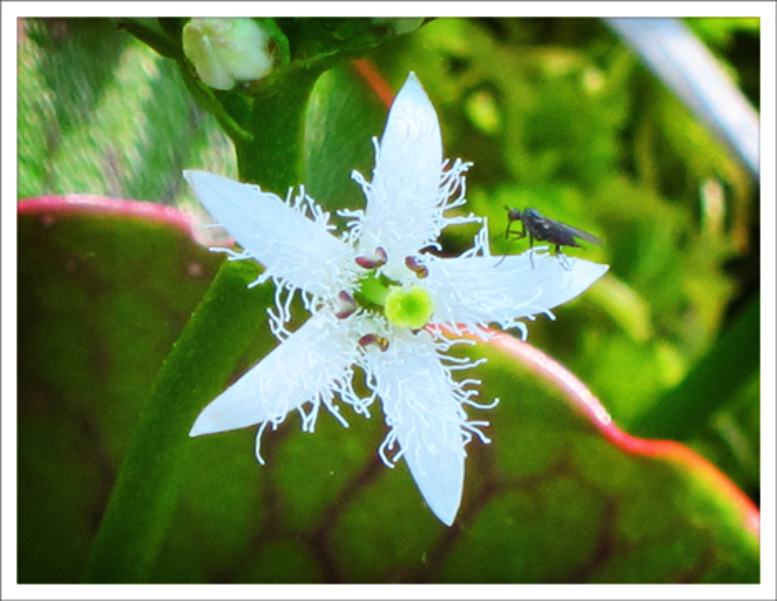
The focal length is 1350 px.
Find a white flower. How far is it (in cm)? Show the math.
Location: (382, 302)
Endpoints: (409, 77), (445, 522)
Apparent size = sqrt((445 - 409)**2 + (522 - 77)**2) = 446 px
Actual size ~ 2.1 cm
Depth = focal length * actual size / apparent size = 1350 * 2.1 / 446 = 6.4 cm
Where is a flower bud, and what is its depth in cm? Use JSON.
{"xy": [233, 50], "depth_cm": 5.5}
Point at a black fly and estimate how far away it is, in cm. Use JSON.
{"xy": [545, 229], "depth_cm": 6.5}
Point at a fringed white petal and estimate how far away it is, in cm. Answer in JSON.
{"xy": [404, 180], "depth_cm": 6.3}
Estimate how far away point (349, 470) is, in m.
0.068
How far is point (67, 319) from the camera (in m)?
0.068
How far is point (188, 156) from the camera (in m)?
0.067
